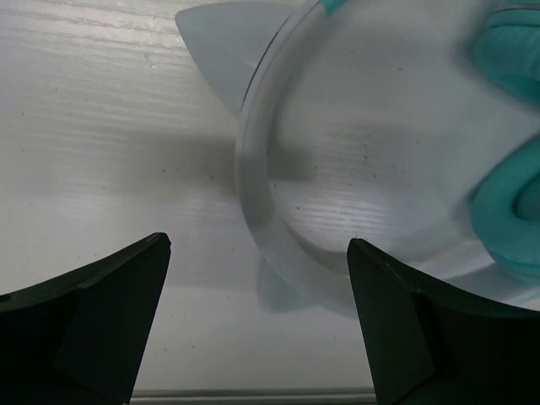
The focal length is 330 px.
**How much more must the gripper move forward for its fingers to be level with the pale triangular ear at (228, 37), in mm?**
70 mm or so.

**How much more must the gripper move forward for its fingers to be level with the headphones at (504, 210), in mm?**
23 mm or so.

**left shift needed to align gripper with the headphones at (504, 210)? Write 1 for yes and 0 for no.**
0

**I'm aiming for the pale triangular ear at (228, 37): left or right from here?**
I'd say left.

